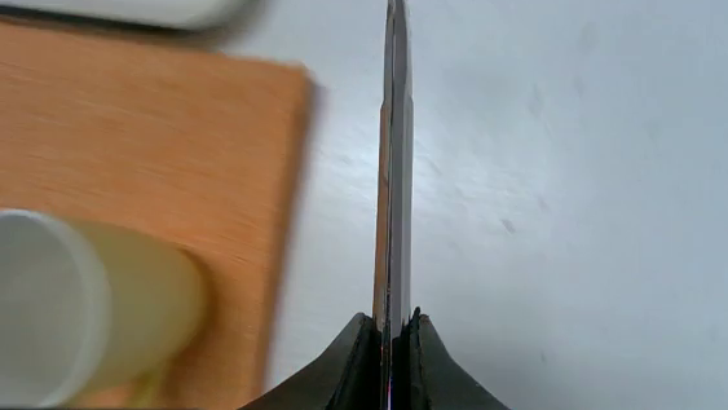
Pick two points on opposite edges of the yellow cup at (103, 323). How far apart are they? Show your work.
Physical span ≈ 7.1 cm
Endpoints: (103, 224), (103, 387)
Apparent span = 387 - 224 = 163 px
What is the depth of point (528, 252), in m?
0.273
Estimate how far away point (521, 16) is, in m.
0.274
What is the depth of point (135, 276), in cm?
21.5
